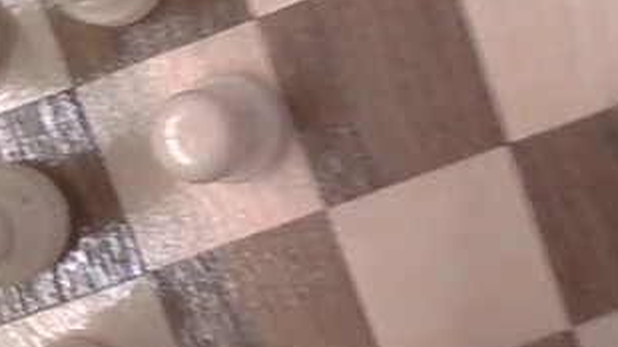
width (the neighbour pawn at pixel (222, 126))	1.3 cm
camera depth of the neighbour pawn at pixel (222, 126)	10.5 cm
